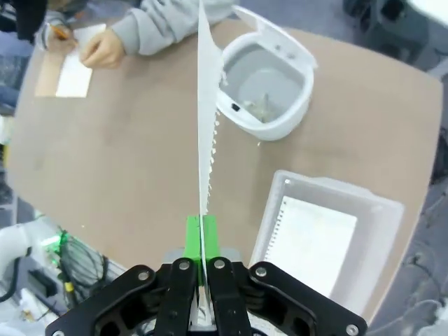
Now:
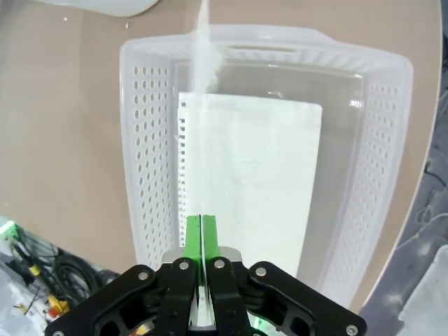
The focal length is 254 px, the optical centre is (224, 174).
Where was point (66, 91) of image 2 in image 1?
[198, 168]
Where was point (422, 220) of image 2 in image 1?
[408, 304]
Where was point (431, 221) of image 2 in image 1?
[415, 306]
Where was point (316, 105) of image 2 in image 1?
[354, 217]
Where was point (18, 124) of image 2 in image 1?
[135, 172]
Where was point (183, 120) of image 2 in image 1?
[282, 211]
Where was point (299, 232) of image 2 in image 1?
[330, 284]
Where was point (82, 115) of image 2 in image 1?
[208, 188]
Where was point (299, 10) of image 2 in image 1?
[356, 164]
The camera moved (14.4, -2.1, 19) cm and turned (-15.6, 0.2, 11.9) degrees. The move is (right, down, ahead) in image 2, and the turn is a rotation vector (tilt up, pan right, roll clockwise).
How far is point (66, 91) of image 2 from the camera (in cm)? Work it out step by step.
Match in image 1: (198, 168)
Lens distortion: too large to triangulate
Depth by eye ≈ 28.1 cm
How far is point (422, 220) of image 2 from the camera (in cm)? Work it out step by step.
Match in image 1: (408, 304)
Lens distortion: too large to triangulate
Depth by eye ≈ 108.4 cm
